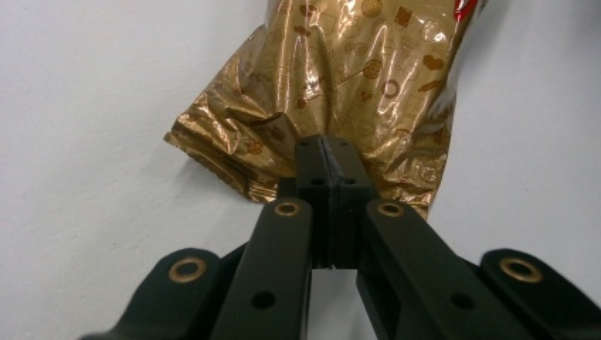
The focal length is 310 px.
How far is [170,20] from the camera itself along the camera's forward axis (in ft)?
0.483

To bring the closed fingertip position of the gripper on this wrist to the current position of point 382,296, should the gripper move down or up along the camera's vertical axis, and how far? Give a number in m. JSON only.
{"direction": "down", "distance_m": 0.027}

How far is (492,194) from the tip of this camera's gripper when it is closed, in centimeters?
6.2

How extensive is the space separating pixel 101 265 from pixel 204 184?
1.62 inches

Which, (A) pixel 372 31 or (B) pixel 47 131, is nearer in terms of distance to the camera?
(A) pixel 372 31

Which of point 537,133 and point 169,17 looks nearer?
point 537,133

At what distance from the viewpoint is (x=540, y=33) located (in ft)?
0.508

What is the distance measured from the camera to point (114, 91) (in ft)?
0.420

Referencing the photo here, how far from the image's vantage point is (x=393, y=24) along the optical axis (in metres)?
0.094

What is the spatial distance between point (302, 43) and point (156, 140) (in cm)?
6.7

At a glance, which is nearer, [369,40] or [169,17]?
[369,40]

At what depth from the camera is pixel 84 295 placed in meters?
0.094

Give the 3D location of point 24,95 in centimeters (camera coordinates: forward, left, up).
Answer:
(12.5, 11.3, 3.1)

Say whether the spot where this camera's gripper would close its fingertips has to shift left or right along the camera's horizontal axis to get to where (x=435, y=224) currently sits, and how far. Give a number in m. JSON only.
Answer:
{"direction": "right", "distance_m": 0.038}

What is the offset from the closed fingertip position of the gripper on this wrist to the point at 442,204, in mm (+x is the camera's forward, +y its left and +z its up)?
(0, -42, -11)

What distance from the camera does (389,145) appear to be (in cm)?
9.4

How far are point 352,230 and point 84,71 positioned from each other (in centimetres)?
13.3

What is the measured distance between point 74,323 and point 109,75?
0.317ft

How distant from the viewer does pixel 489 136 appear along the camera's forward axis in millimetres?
126

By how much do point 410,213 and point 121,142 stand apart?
10.8cm

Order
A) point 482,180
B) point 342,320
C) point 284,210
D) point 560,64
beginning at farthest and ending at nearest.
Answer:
point 560,64
point 482,180
point 342,320
point 284,210

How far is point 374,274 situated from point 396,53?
6.6 cm

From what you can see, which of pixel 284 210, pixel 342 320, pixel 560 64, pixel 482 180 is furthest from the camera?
pixel 560 64

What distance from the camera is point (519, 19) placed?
15.9 centimetres

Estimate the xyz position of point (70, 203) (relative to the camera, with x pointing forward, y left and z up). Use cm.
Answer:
(10.7, 8.1, -1.2)

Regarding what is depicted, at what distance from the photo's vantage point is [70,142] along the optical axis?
0.117 m

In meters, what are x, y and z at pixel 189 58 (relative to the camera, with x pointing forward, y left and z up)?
(0.137, 0.050, 0.050)
